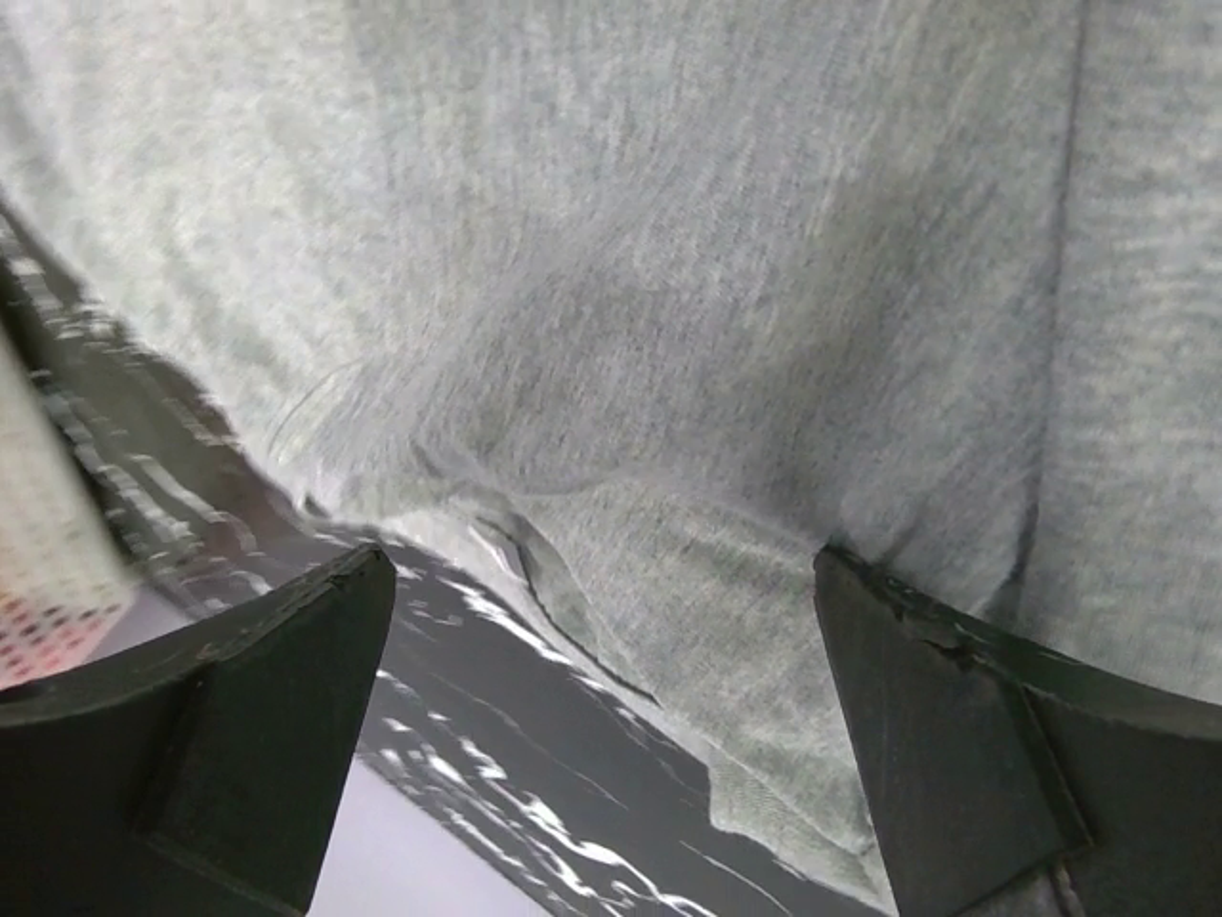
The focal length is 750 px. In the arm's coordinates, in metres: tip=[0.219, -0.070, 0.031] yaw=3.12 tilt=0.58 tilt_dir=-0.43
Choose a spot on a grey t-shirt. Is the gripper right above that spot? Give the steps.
Grey t-shirt: pixel (676, 295)
Going straight down, the gripper lands at: (626, 537)
Error right in the picture ≈ 0.006 m
Error up in the picture ≈ 0.053 m
Picture right, in the arm's axes = (cos(yaw), sin(yaw)) = (cos(3.12), sin(3.12)) = (-1.000, 0.022)
Picture up, in the arm's axes = (-sin(yaw), cos(yaw)) = (-0.022, -1.000)
Move = error right * picture right + error up * picture up = 0.006 * (-1.000, 0.022) + 0.053 * (-0.022, -1.000) = (-0.007, -0.053) m
New position = tip + move = (0.219, -0.070) + (-0.007, -0.053) = (0.212, -0.123) m
Distance to move = sqrt((-0.007)^2 + (-0.053)^2) = 0.053 m
Lined up (within 0.02 m)? 0.053 >= 0.02, so no
